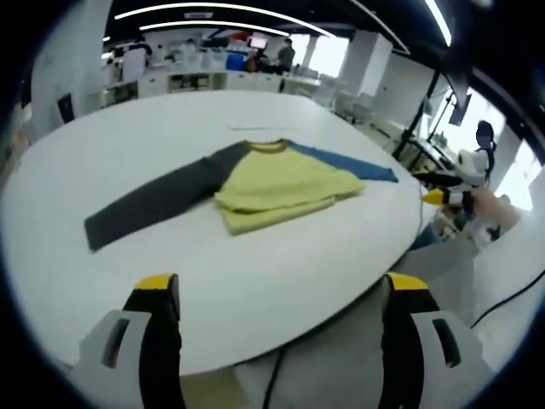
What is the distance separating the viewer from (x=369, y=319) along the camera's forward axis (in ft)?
0.777

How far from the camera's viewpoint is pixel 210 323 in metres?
0.177

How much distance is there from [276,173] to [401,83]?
5028mm

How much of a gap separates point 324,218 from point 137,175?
1.397 feet

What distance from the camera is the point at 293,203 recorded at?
14.09 inches

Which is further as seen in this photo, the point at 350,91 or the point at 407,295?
the point at 350,91

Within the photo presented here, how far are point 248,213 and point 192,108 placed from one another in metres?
0.620

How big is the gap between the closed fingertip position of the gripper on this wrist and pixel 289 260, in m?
0.158

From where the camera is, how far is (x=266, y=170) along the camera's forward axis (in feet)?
1.375

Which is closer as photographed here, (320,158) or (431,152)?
(320,158)

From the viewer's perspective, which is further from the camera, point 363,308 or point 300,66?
point 300,66

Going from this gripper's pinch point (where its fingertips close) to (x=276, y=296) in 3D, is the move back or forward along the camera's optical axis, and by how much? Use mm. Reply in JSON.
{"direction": "forward", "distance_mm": 103}

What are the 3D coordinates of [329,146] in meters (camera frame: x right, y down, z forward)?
(0.183, -0.193, 0.629)

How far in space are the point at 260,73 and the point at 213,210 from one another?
242.9 centimetres

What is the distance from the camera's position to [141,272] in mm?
190

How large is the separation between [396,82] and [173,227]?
5.336m

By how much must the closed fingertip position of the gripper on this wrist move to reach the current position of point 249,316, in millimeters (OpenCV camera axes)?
(-38, 102, 73)

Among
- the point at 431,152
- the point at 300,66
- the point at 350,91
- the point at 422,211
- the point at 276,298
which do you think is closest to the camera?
the point at 276,298

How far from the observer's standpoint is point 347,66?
339.3 cm

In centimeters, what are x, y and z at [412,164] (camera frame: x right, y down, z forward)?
(141.1, -37.8, 152.4)

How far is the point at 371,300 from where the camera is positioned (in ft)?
0.875

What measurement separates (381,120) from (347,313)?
5.145 meters

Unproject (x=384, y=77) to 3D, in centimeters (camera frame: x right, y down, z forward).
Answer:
(282.5, -331.4, 344.4)

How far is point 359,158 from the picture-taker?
0.630 meters

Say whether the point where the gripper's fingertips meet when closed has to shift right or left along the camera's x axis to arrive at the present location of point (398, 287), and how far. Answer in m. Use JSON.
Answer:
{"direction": "right", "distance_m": 0.070}

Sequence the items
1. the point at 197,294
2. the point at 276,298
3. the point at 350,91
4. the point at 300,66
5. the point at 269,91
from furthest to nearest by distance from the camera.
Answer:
1. the point at 350,91
2. the point at 300,66
3. the point at 269,91
4. the point at 276,298
5. the point at 197,294

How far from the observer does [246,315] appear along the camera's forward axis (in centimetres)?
19.8
